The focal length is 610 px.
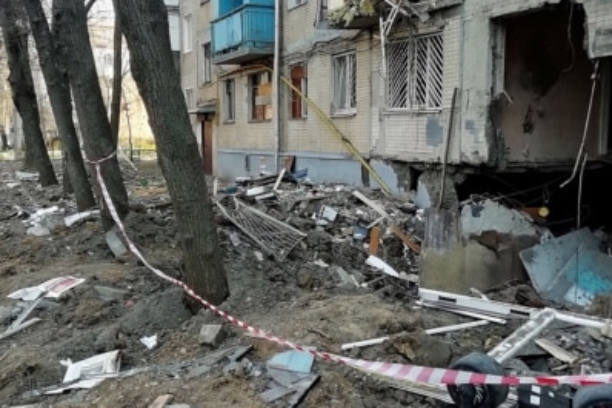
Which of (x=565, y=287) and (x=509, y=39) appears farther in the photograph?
(x=509, y=39)

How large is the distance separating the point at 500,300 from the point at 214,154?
16.8 metres

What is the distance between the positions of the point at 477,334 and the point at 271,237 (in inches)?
148

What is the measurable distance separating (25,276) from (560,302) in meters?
6.44

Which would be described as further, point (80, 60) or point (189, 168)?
point (80, 60)

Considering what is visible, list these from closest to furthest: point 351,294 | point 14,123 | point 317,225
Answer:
point 351,294
point 317,225
point 14,123

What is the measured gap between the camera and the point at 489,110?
10.1 meters

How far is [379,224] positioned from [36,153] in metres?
12.1

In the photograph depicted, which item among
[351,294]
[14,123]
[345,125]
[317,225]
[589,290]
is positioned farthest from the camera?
[14,123]

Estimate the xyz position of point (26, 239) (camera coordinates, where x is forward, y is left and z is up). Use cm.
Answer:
(959, 446, -56)

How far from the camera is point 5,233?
34.2 ft

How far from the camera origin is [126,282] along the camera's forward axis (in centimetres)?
676

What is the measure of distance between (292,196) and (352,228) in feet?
7.27

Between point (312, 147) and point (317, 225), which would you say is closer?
point (317, 225)

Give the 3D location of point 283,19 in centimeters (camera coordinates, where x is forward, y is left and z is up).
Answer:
(1666, 62, 507)

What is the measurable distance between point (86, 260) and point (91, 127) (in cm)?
189

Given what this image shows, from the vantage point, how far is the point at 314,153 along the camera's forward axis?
1522cm

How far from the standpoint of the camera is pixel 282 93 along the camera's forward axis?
664 inches

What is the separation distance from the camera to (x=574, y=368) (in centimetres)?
464

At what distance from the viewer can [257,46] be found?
16.9 meters

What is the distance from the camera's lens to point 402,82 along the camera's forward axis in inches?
482

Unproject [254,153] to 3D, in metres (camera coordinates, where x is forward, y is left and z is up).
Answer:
(18.79, 1.60, 1.57)

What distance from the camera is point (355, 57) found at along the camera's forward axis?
1368 centimetres
